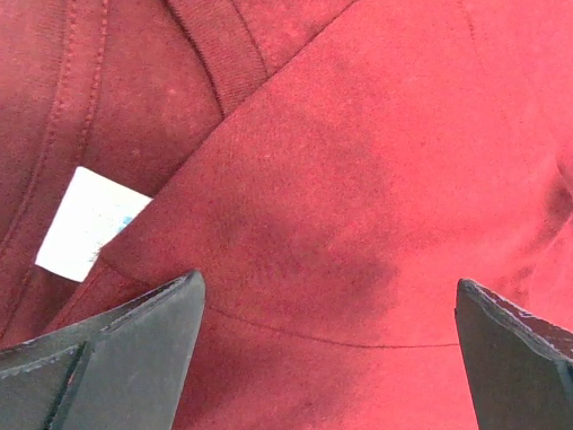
The left/right gap between the gripper fingers and the white neck label at (87, 222) measures 7.0 cm to the left.
The distance from the camera to the white neck label at (87, 222) is 13.0 cm.
